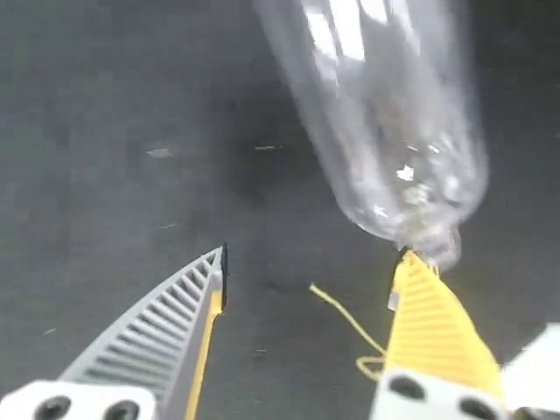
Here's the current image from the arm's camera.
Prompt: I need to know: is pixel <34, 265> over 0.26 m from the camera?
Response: No.

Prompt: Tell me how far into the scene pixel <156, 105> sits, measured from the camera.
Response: 0.131 m.

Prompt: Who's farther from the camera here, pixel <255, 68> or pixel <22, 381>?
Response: Pixel <22, 381>.

